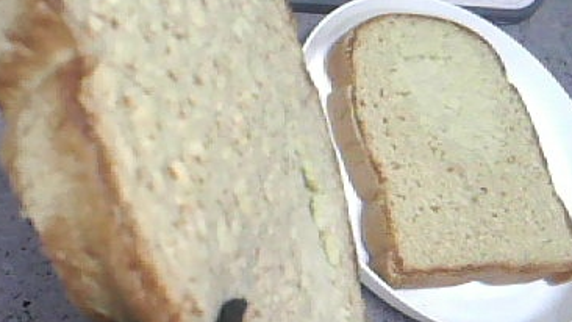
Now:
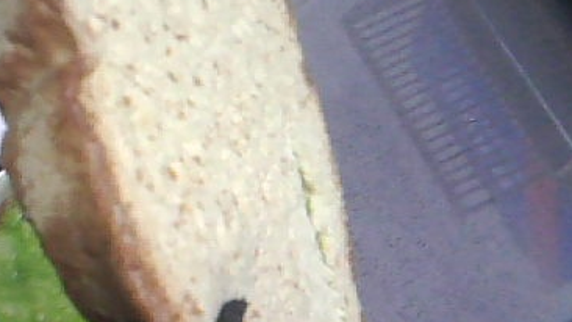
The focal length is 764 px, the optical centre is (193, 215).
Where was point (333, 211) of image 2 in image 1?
moved
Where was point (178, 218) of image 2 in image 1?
moved
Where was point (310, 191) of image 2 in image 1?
moved
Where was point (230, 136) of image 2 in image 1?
moved
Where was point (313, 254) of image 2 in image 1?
moved
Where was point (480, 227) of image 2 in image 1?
out of view
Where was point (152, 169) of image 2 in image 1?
moved
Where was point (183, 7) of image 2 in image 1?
moved
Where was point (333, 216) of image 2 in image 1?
moved
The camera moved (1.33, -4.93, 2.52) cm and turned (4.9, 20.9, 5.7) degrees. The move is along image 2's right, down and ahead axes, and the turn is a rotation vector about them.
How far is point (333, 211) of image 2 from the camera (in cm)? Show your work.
Match in image 1: it moved, so can't triangulate
Depth ≈ 17.4 cm
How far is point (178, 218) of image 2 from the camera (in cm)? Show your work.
Match in image 1: it moved, so can't triangulate
Depth ≈ 11.5 cm
